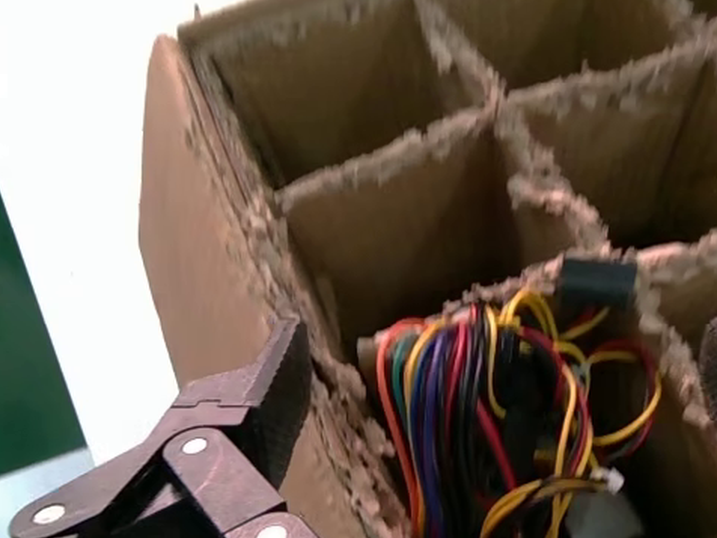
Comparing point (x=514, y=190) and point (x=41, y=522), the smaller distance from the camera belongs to point (x=41, y=522).
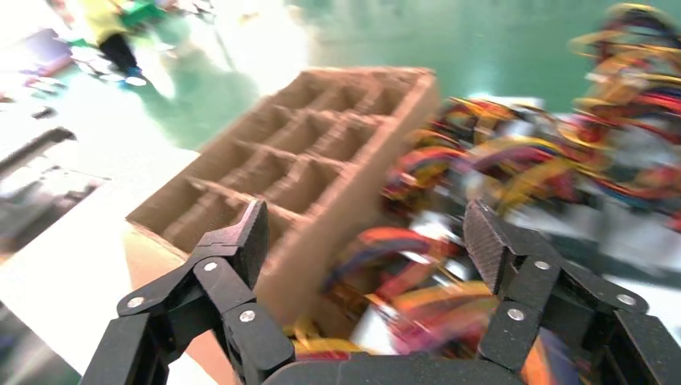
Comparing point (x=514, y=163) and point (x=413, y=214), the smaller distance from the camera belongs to point (x=514, y=163).
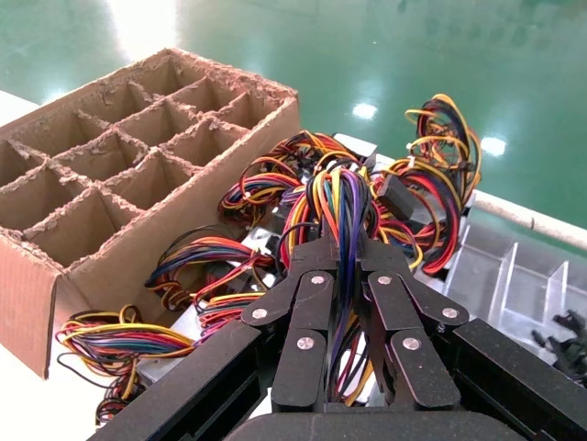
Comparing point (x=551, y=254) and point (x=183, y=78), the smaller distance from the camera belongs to point (x=551, y=254).
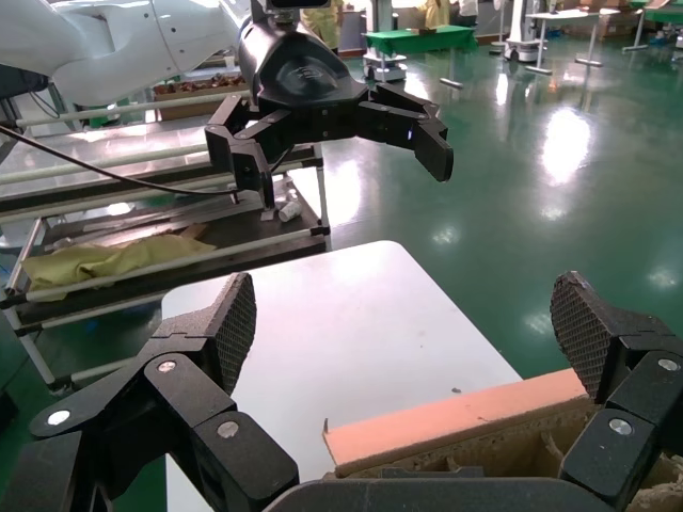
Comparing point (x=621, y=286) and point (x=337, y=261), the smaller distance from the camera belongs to point (x=337, y=261).
